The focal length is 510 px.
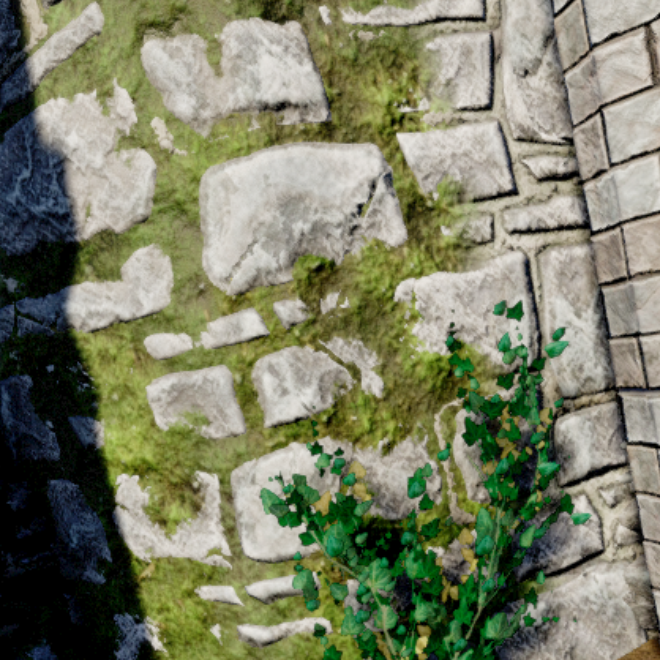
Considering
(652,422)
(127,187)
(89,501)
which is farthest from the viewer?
(89,501)

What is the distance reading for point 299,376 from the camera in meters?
2.24

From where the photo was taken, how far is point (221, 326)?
2300 millimetres

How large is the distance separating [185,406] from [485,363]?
1453 mm

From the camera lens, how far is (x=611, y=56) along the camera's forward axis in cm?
225

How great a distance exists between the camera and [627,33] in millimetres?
2218

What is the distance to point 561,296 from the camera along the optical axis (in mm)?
2568

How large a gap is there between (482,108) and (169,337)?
1833mm

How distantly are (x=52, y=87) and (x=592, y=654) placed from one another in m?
3.94

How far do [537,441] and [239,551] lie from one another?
1443 millimetres

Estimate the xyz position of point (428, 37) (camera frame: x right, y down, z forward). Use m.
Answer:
(0.45, -1.32, 2.53)

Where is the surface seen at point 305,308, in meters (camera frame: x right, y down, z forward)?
(-0.11, -0.08, 2.26)

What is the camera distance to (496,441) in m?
2.10

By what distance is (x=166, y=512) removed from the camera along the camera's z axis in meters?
2.51

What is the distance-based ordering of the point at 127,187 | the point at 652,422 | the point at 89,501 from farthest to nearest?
the point at 89,501 → the point at 127,187 → the point at 652,422

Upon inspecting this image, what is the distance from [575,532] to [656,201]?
5.23 ft

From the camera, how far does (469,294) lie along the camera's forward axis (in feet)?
8.04

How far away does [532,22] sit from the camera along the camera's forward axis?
2667mm

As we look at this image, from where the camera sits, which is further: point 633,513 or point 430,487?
point 633,513

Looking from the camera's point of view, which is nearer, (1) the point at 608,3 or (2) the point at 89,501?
(1) the point at 608,3

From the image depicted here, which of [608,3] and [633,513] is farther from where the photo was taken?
[633,513]

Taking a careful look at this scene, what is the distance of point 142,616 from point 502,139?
3.17 metres

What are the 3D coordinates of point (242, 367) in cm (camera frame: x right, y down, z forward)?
(-40, 18, 228)
